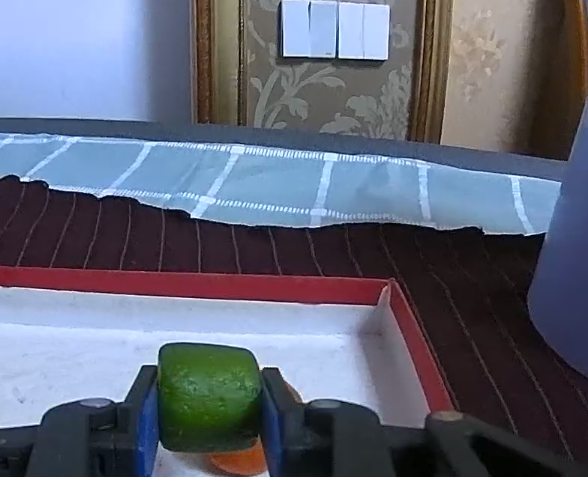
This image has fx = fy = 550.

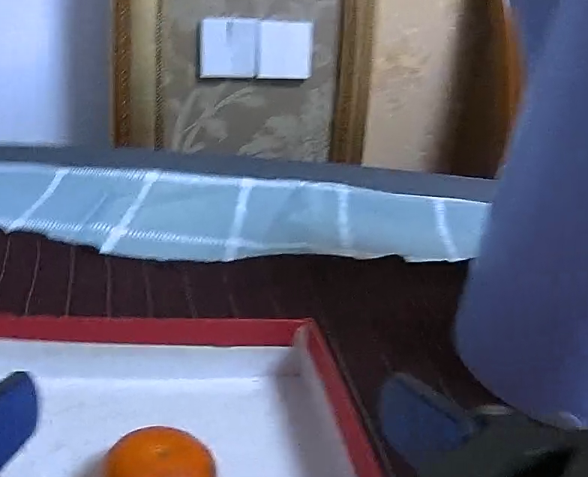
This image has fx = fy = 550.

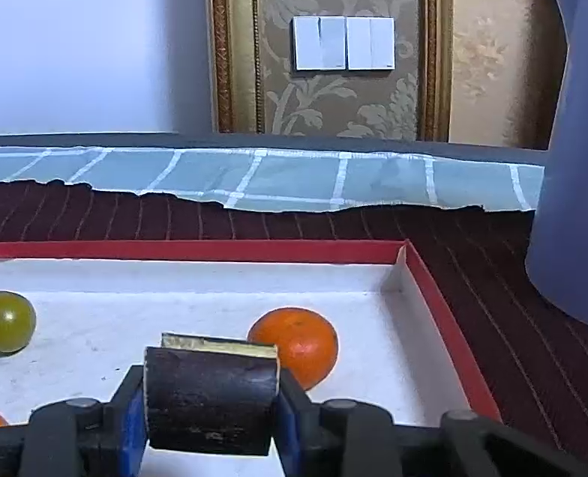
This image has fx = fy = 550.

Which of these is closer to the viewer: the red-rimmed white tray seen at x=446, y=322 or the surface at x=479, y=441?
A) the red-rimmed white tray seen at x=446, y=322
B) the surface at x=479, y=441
B
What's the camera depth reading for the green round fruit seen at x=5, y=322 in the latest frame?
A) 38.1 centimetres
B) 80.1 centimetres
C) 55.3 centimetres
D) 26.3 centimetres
D
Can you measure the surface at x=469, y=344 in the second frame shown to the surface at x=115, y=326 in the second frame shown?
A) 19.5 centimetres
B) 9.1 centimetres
A
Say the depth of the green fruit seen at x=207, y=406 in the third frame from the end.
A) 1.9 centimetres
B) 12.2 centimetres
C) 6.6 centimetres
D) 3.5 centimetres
B
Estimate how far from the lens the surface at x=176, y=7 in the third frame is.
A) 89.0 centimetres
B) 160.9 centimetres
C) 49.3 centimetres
A
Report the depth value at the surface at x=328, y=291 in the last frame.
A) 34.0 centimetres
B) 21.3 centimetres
A
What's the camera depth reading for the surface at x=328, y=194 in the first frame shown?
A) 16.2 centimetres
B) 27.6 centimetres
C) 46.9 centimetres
C
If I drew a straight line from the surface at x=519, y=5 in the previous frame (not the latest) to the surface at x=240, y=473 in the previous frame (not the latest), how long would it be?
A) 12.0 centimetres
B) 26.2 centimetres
B
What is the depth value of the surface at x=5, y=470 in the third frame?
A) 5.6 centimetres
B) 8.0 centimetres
B
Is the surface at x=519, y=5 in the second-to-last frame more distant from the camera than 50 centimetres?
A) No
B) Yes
A
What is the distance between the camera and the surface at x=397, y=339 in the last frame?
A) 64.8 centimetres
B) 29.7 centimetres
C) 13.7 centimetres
B
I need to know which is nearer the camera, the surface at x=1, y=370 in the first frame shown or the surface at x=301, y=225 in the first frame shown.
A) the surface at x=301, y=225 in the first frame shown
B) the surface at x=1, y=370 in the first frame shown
B
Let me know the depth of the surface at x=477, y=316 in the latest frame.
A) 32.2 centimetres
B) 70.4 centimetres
A
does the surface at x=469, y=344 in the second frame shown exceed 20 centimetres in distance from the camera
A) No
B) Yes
B
